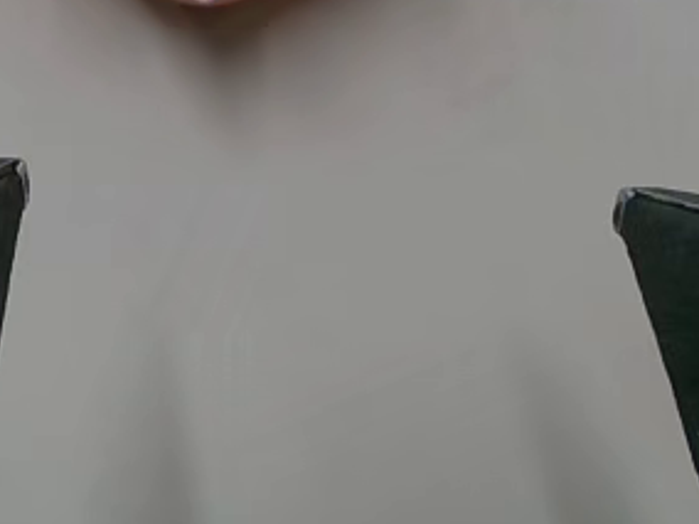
Give the depth of point <286, 306> relative to the camera. (Unit: millimeters) Just the number.

195

What's the camera's distance to point <294, 446>, in millimeters? Just the number.

183

Taking 440 millimetres as the threshold, is point <377, 237> beyond it from the camera?

no

nearer the camera? point <454, 62> or point <493, 458>

point <493, 458>

How long would a straight line from point <493, 458> to point <294, 446> be, in millimeters? Just the number.

36

Is it more than 300 millimetres from the camera to point <328, 284>?

no

